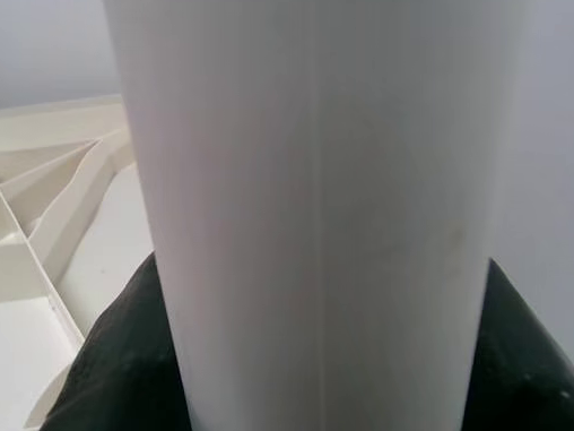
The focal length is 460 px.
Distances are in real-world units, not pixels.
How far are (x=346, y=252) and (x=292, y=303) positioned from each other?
1.0 cm

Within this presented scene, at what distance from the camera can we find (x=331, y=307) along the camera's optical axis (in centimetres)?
5.7

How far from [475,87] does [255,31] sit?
24 mm

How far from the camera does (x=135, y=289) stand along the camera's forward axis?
0.07m

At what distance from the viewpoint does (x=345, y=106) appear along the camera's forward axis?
1.79 inches

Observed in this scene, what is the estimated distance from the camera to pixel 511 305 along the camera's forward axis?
0.07 meters

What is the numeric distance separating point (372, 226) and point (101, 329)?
0.134 ft

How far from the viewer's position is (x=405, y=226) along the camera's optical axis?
52 millimetres

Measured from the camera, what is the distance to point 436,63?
4.5 cm

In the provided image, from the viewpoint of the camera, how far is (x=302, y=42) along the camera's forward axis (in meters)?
0.04

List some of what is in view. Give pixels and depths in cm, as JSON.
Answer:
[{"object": "big white table leg", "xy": [321, 190], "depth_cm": 5.0}]

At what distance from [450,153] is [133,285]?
50 mm

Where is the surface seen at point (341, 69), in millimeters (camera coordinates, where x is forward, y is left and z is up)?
(44, -5, 14)

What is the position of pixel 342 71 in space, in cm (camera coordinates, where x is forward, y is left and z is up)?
(4.4, -0.5, 1.4)

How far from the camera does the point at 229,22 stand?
44mm
